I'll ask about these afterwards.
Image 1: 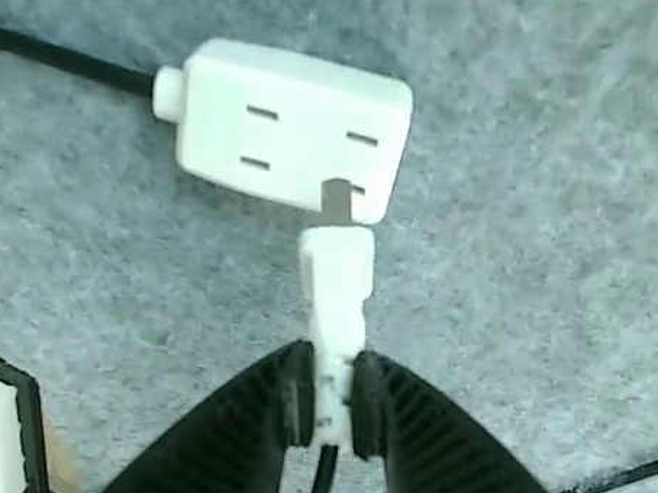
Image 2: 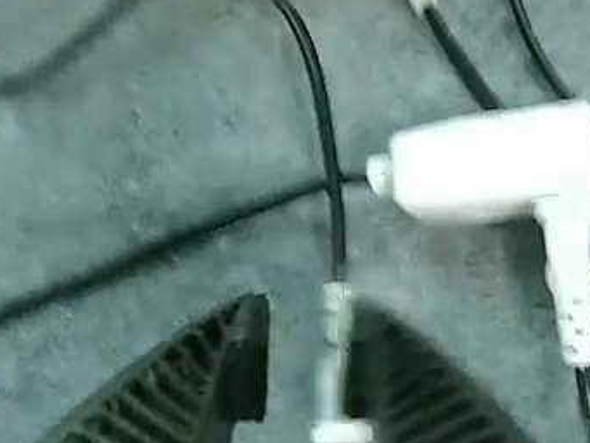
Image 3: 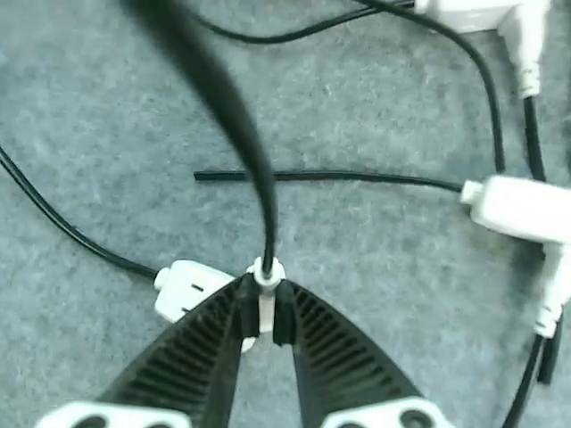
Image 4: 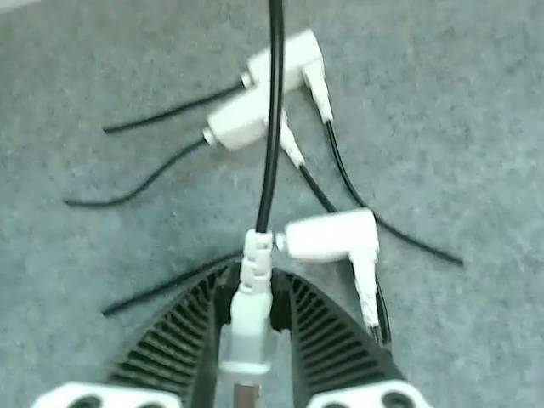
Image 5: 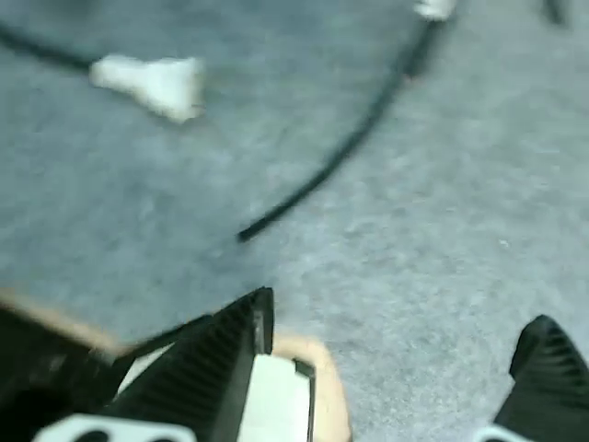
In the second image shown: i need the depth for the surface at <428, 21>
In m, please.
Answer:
0.216
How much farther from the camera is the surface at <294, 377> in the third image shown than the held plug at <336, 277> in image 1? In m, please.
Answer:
0.062
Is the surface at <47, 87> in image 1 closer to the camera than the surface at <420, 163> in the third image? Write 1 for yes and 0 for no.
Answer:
1
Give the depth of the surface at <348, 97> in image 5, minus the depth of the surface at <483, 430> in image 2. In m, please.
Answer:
0.080
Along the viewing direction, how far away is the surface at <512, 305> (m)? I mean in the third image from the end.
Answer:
0.181
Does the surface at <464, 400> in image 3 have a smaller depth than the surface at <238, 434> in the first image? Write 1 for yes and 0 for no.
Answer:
0
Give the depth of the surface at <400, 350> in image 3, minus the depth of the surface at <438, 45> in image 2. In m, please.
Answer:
-0.034
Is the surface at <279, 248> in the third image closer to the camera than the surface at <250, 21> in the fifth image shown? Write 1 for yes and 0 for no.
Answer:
0
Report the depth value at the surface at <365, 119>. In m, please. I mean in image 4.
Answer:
0.251
